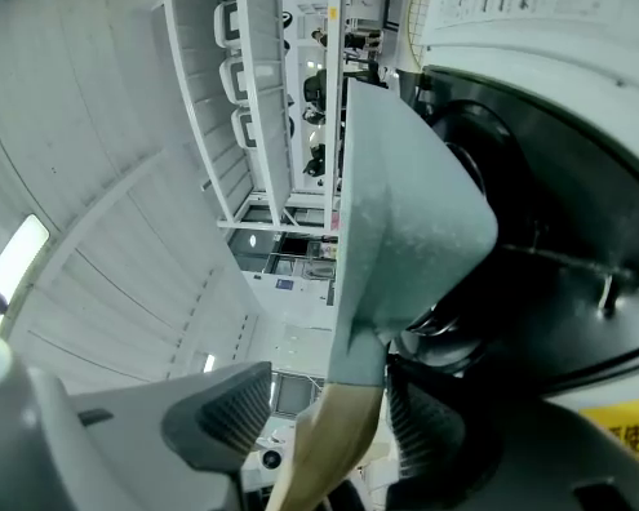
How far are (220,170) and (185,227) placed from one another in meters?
1.34

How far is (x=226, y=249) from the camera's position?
3184 mm

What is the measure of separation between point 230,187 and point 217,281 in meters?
1.89

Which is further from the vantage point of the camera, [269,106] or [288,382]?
[288,382]

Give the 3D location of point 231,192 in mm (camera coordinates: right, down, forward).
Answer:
(-740, -535, 1573)

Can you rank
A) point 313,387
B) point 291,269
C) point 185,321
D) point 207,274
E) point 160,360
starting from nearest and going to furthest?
point 160,360
point 185,321
point 207,274
point 313,387
point 291,269

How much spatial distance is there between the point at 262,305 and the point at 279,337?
37.40 inches

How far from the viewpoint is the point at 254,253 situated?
225.55 inches

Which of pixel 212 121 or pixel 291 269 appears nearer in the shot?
pixel 212 121

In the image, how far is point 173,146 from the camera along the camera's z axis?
1697 millimetres

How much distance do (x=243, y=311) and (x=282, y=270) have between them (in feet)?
5.63

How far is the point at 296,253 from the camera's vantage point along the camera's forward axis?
5.62 m

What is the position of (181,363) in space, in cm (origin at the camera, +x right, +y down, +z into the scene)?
(-184.9, 137.9, 208.0)

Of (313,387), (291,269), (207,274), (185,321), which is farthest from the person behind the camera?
(291,269)

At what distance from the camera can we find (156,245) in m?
1.84

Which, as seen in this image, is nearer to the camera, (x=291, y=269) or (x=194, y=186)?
(x=194, y=186)

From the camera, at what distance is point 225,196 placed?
1486 millimetres

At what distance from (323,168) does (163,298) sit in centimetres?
236.7

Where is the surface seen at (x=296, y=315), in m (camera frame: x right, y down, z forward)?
(-0.567, 1.435, 4.556)

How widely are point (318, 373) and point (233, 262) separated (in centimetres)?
287.4

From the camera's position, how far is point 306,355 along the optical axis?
4001mm

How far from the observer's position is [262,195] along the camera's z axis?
2048 millimetres

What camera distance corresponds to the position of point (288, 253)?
221.98 inches
